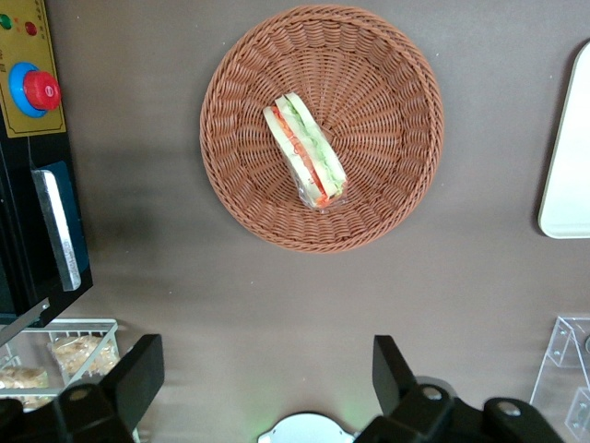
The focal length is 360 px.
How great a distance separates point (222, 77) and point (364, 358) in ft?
1.64

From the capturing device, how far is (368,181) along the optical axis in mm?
495

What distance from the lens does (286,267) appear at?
1.843ft

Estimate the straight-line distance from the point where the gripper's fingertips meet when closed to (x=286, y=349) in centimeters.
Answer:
48.6

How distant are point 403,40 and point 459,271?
350mm

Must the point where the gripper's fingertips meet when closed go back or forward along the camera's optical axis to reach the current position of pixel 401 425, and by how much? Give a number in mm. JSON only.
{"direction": "back", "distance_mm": 78}

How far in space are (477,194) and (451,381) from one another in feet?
1.15

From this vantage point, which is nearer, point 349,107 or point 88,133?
point 349,107

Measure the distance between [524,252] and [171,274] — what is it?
0.55 m

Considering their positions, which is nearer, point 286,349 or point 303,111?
point 303,111

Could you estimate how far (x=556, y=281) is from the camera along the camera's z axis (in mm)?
560

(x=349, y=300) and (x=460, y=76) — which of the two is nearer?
(x=460, y=76)

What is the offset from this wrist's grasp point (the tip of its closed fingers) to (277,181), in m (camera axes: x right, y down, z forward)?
(-0.015, -0.115, 0.337)

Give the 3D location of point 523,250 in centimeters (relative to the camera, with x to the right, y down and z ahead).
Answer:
(34.4, 3.7, 54.2)

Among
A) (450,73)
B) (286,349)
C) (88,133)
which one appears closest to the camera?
(450,73)

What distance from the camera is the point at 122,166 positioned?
507 millimetres

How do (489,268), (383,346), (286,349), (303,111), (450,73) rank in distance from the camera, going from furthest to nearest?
1. (286,349)
2. (489,268)
3. (450,73)
4. (303,111)
5. (383,346)

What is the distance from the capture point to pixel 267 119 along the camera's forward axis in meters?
0.42

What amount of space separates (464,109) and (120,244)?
0.53 meters

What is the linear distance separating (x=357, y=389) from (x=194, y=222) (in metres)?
0.42

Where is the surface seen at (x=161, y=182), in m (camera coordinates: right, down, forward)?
(-0.196, -0.064, 0.514)

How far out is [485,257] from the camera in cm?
54.8

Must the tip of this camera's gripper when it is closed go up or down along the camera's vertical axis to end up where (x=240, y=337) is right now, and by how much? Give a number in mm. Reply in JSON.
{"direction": "down", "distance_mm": 138}

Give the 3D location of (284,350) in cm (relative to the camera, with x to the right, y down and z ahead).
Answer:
(-2.3, 21.6, 62.2)

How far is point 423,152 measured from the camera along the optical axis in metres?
0.45

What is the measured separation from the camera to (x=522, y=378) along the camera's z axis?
63.3 centimetres

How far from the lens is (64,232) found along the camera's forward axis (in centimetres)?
42.5
